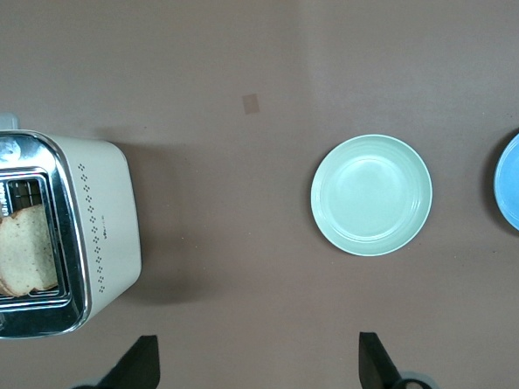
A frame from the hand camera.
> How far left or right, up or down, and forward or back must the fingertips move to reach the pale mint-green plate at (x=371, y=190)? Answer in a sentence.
Move the gripper 16.0 cm to the right, 6.5 cm up and 41.5 cm forward.
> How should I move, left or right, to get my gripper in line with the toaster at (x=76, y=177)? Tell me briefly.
Left, as far as I can tell.
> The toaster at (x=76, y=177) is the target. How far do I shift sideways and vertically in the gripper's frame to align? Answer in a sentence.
Aligning the claw with the toaster at (x=76, y=177) in the gripper frame takes 23.9 cm to the left and 8.5 cm up.
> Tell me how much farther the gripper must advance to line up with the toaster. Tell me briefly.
Approx. 25.0 cm.
